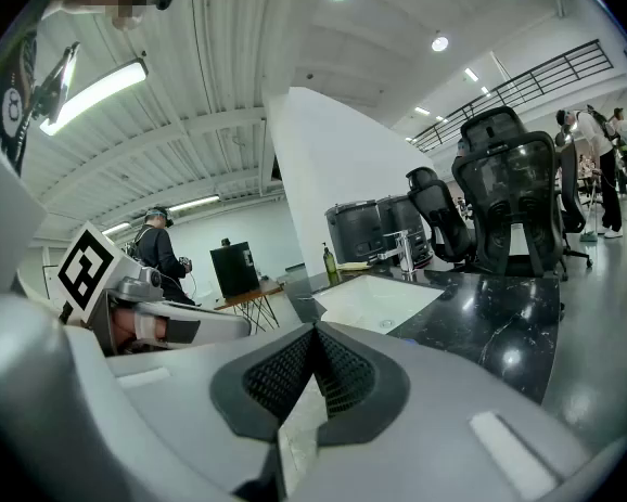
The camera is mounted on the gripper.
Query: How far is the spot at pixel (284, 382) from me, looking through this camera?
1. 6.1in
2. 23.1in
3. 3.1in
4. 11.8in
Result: 3
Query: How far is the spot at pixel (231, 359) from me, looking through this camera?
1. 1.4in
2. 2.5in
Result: 2
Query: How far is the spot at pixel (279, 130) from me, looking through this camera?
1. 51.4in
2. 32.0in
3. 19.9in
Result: 1
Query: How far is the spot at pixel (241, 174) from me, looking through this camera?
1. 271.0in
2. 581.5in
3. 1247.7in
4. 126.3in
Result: 4
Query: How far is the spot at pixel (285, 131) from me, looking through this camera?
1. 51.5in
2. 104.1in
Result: 1
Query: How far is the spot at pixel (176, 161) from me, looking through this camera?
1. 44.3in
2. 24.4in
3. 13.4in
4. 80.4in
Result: 4
